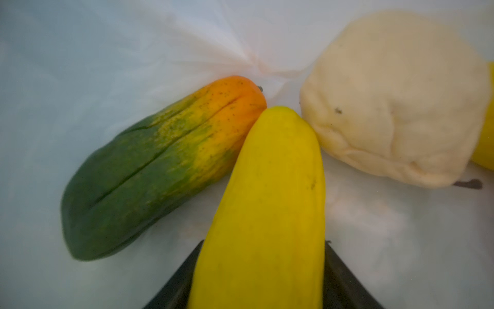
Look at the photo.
> Which way should the cream fruit seen at <395, 102> slide to reach the nearer side edge of the photo, right or left?
a. right
b. left
a
> From the camera's view, does putting your hand on the right side of the green-orange fruit seen at <160, 165> and pushing move the green-orange fruit seen at <160, 165> toward the cream fruit seen at <395, 102>?
a. yes
b. no
b
> In standard image coordinates, where y grows downward, which of the green-orange fruit seen at <160, 165> or the cream fruit seen at <395, 102> has the smaller y value?
a. the cream fruit
b. the green-orange fruit
a
> Turn this photo upside down. Is the green-orange fruit seen at <160, 165> then to the left or right of the gripper?
a. left
b. right
b
> If a robot cleared objects in order of distance from the camera, nearest first, would the green-orange fruit seen at <160, 165> be cleared before the cream fruit seen at <395, 102>?
a. no
b. yes
a
> A curtain is lowered over the photo from its top edge. Which of the green-orange fruit seen at <160, 165> or the cream fruit seen at <395, 102> gets covered first?
a. the cream fruit
b. the green-orange fruit
a
